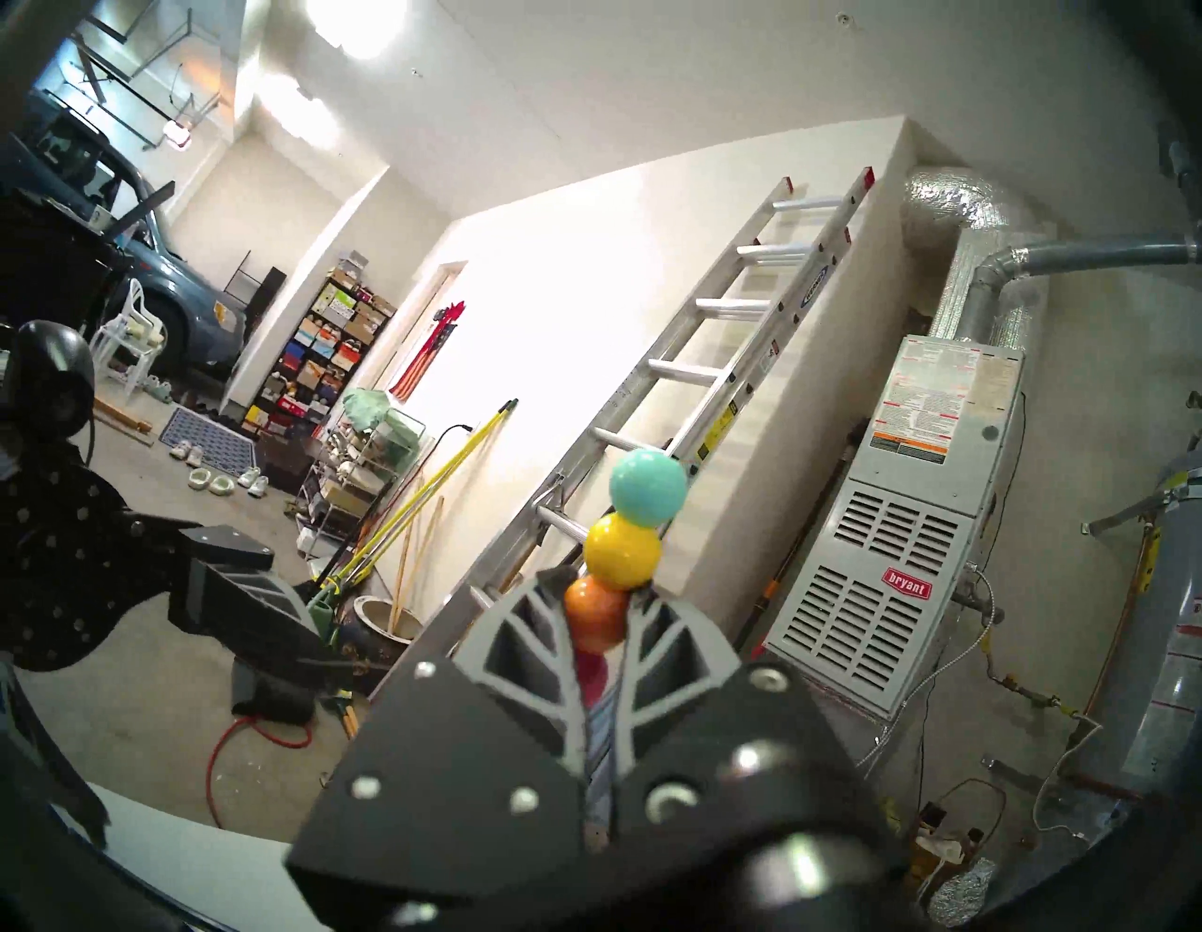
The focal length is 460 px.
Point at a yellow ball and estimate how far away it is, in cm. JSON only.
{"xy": [621, 550], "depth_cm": 9.6}
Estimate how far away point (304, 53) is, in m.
3.172
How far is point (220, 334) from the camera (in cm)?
457.1
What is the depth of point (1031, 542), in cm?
138.9
